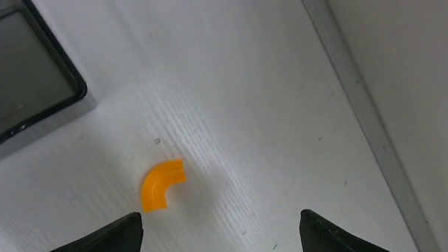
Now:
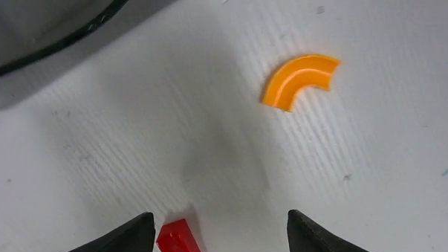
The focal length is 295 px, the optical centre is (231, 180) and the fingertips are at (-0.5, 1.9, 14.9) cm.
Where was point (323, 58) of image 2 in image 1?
[171, 161]
